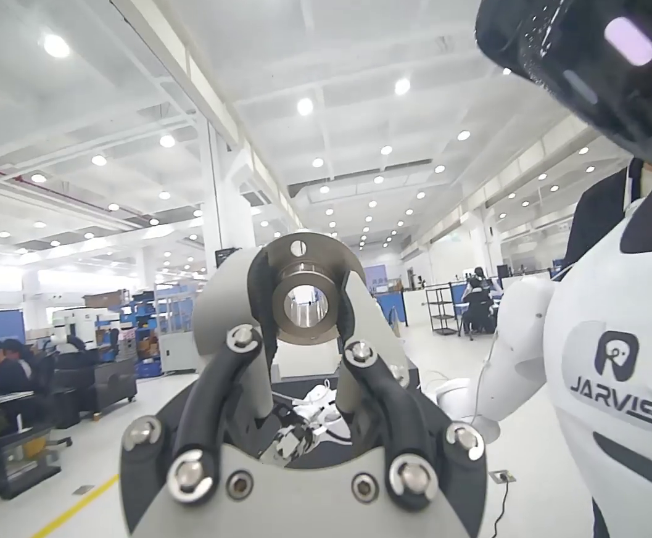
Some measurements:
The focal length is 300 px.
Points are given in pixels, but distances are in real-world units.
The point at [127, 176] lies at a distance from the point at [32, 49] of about 9.1 ft.
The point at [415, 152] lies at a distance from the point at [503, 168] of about 8.3 ft.
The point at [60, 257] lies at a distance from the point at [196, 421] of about 30.5 ft.
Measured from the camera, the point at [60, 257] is 21.8 ft away.
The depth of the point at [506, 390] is 1.6 ft.
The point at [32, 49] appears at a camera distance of 10.8 ft.
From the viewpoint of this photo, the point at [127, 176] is 19.3 ft away.
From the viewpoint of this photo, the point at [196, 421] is 0.2 ft away.
